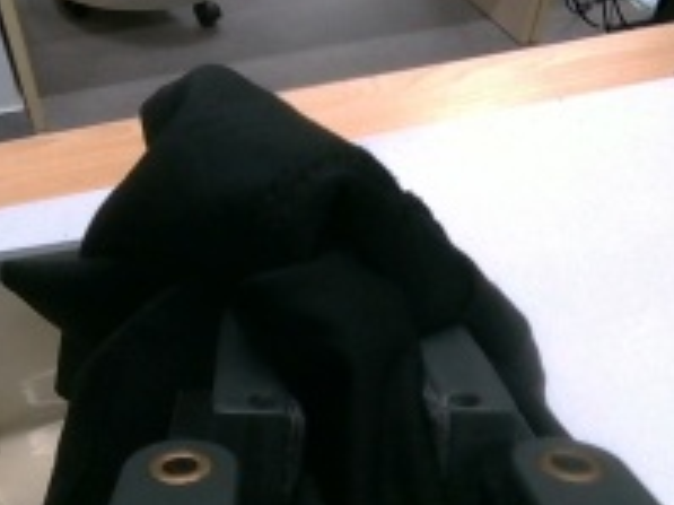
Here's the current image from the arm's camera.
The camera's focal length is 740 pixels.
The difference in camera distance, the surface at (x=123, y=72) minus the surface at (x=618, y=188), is 1184 mm.
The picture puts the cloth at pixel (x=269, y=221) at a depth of 97 mm.
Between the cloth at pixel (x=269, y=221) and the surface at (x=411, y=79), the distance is 469 mm.
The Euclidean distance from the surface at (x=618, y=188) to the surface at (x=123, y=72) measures 1394 mm.
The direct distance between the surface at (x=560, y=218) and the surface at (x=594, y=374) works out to 109 mm.
